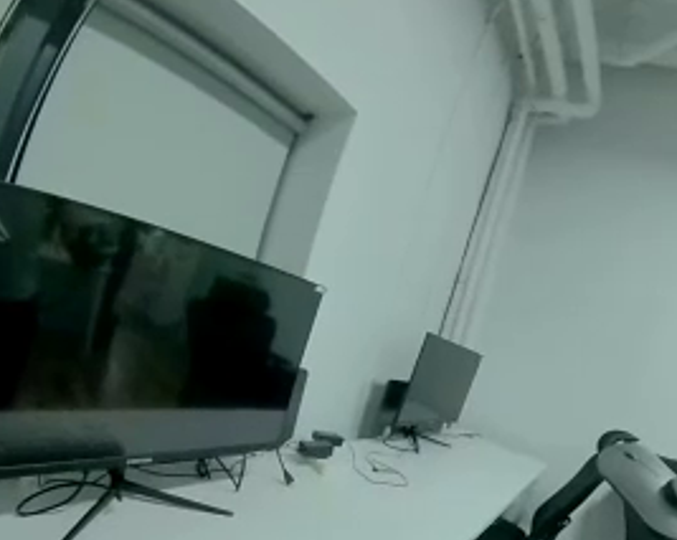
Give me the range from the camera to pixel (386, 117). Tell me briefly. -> Somewhere near 130.5 cm.
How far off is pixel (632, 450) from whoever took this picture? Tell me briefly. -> Around 22.6 cm.
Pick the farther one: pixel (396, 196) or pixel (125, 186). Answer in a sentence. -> My answer is pixel (396, 196).
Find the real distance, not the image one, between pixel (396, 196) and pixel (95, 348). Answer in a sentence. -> The distance is about 111.9 cm.
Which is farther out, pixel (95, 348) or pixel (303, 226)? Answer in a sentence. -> Pixel (303, 226) lies farther out.
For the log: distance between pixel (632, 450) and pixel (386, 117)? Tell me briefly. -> Looks like 125.2 cm.
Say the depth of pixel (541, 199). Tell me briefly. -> 214.5 cm, roughly.
